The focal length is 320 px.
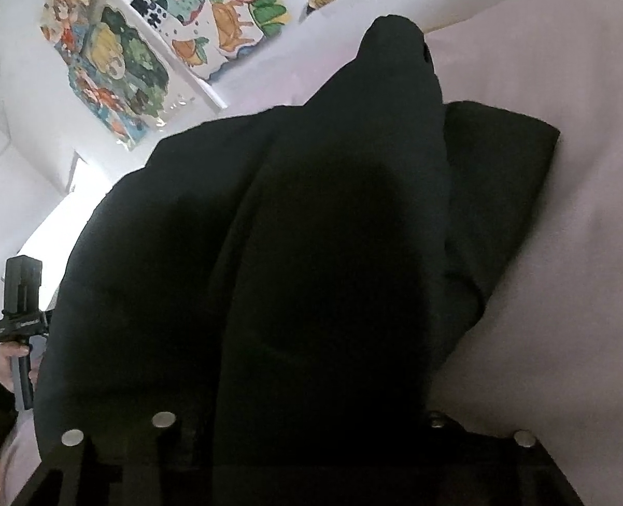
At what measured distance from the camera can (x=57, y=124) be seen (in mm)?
1001

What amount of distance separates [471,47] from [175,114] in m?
0.723

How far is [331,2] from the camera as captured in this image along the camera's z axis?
35.5 centimetres

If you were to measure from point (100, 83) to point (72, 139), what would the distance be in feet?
1.946

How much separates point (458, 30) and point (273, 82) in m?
0.329

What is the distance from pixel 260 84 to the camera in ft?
1.781

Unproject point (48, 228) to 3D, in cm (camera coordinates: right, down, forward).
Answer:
(-175.4, -19.7, 157.1)

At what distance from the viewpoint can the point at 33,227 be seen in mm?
1600

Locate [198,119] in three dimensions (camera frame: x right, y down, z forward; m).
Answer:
(-0.274, -0.334, 0.694)

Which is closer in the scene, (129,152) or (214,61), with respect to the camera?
(214,61)

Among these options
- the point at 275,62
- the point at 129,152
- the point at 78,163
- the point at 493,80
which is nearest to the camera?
the point at 493,80

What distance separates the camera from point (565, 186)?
0.310ft

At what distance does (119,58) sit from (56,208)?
1.707m

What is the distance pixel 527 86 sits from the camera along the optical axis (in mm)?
136

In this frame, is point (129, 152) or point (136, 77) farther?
point (129, 152)

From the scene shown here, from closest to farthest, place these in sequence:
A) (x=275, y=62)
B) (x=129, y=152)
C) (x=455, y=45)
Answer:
(x=455, y=45)
(x=275, y=62)
(x=129, y=152)

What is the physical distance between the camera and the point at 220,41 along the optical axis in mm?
471

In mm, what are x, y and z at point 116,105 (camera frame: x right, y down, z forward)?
(-582, -460, 748)

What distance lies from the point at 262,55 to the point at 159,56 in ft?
0.896

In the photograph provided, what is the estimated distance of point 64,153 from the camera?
122.3 centimetres

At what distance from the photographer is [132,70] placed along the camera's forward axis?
0.603m

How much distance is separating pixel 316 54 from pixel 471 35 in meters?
0.303

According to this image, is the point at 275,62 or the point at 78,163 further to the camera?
the point at 78,163
